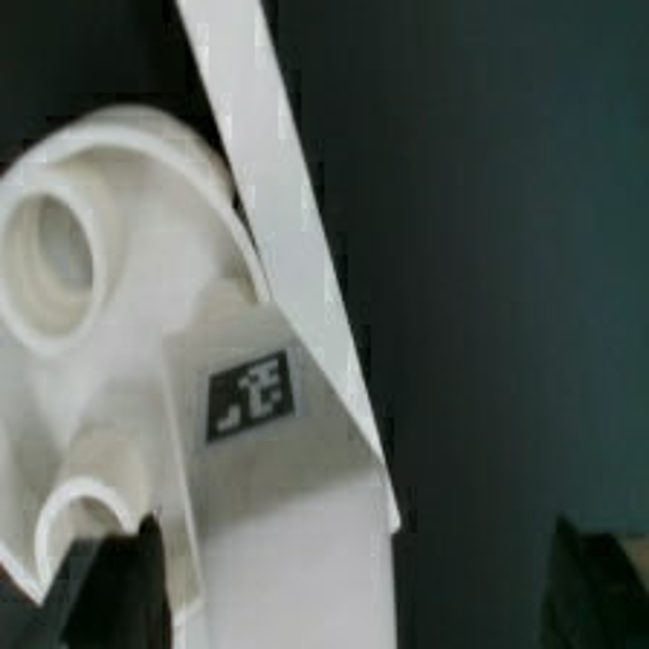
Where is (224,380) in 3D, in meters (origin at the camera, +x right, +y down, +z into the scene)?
(-0.027, 0.009, 0.117)

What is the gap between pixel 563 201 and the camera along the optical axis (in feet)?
0.620

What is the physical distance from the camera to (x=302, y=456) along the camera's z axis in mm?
93

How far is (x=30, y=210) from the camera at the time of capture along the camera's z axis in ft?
0.479

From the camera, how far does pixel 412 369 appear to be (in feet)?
0.630

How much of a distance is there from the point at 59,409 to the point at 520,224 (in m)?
0.182

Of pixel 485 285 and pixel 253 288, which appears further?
pixel 485 285

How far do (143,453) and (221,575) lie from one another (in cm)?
10.4

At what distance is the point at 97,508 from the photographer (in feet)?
0.587

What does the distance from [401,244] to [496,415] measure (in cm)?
6.4

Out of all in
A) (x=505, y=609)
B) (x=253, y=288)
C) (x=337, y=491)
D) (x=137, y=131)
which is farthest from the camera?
(x=505, y=609)

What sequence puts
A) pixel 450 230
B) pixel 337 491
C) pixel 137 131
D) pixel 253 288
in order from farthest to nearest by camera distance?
pixel 450 230 > pixel 253 288 > pixel 137 131 > pixel 337 491

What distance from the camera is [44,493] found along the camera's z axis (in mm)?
170

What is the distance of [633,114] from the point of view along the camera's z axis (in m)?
0.187

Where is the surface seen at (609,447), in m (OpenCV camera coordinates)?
(0.131, 0.034, 0.215)

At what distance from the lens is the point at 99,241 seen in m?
0.140

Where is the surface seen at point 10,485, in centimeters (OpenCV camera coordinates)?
(-11.2, 3.3, 16.0)

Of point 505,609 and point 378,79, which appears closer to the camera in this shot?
point 378,79

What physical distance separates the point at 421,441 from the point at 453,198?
0.198 ft

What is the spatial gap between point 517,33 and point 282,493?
0.143 m

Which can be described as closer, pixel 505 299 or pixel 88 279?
pixel 88 279

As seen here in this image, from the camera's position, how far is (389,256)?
0.182 meters

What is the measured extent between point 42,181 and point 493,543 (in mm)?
197
